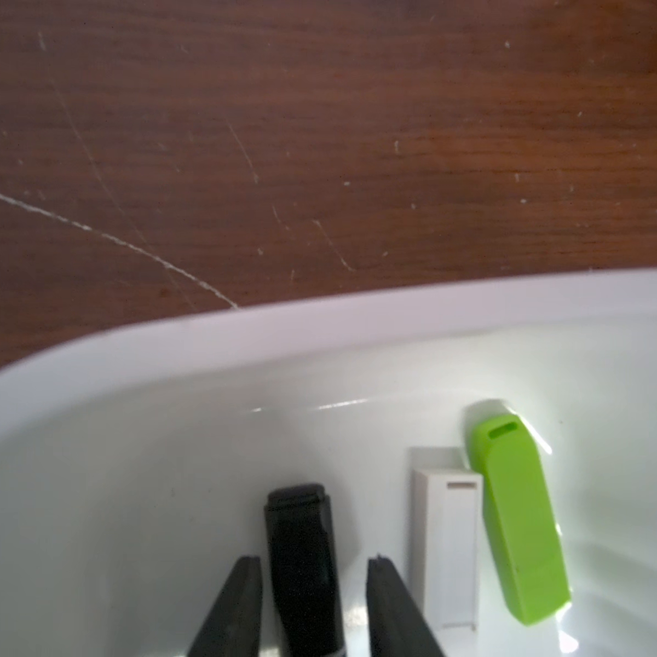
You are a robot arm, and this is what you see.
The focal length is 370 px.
forward gap from the jaw tips along the tool axis to the white drive near x=448, y=546:
0.5 cm
up-down alignment to the black usb flash drive near x=303, y=546, tool frame:
up 0.6 cm
the white drive near x=448, y=546 left-right offset from the gripper axis:
right 3.6 cm
